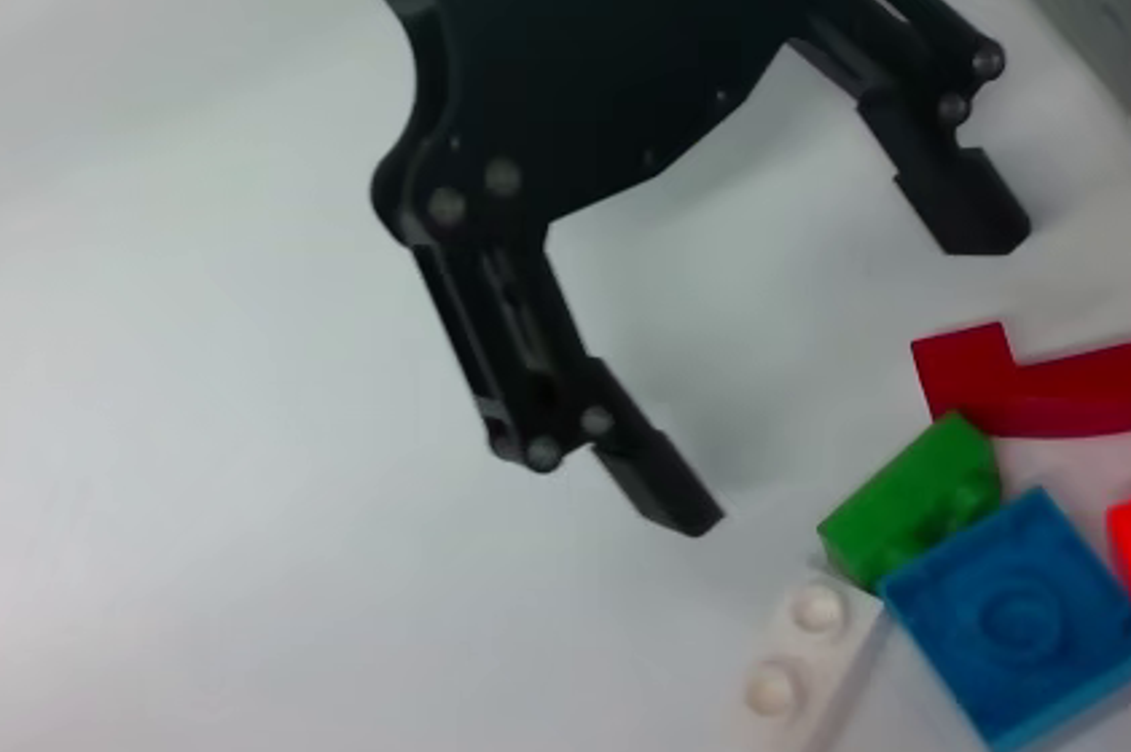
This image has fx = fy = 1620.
What's the grasp width for the cyan block at x=1016, y=613? Tell me briefly.
The cyan block at x=1016, y=613 is approximately 1.2 inches in width.
Tell me the actual length of the green block at x=938, y=484. Tell me briefly.
The real-world length of the green block at x=938, y=484 comes to approximately 1.3 inches.
What's the green block at x=938, y=484's width? Tell me briefly.
Edge to edge, the green block at x=938, y=484 spans 0.6 inches.
What's the distance to the cyan block at x=1016, y=613 from the camera position? Tell me briefly.
In this image, the depth of the cyan block at x=1016, y=613 is roughly 10.2 inches.
